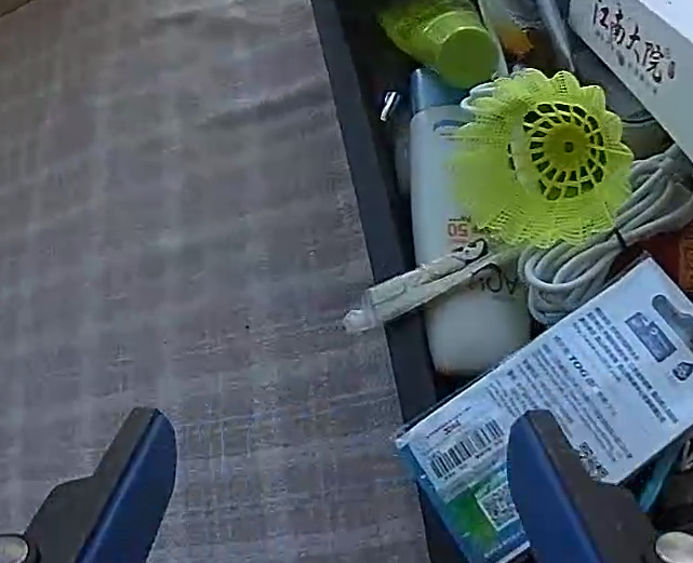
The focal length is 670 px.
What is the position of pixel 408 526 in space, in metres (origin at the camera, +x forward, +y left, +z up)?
(0.246, -0.024, -0.095)

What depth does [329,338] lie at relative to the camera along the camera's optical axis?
0.286 meters

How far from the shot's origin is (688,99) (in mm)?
183

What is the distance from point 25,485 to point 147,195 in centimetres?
16.7

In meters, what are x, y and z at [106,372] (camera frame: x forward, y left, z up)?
(0.309, 0.117, -0.045)

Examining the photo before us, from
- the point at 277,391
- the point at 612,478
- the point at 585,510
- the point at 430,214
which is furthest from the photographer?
the point at 277,391

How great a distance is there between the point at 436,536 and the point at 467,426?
0.124ft

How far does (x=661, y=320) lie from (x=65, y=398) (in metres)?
0.270

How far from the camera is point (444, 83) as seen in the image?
271mm

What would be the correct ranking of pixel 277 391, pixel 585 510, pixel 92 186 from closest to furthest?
pixel 585 510 < pixel 277 391 < pixel 92 186

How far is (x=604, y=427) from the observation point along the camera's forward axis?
0.188m

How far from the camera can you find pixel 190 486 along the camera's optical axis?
0.275 m

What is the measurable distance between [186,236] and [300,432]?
119mm

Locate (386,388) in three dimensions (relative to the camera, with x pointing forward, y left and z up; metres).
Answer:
(0.271, -0.016, -0.044)

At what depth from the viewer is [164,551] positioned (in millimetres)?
265

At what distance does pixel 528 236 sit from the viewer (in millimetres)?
219

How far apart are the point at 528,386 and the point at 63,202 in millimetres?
286

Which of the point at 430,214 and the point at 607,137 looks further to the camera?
the point at 430,214

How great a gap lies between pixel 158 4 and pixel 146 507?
1.322 ft

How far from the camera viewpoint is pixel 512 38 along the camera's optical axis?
258 millimetres

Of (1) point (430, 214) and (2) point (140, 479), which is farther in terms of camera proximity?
(1) point (430, 214)

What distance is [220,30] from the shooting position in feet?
1.268

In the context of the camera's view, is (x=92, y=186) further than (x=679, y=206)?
Yes
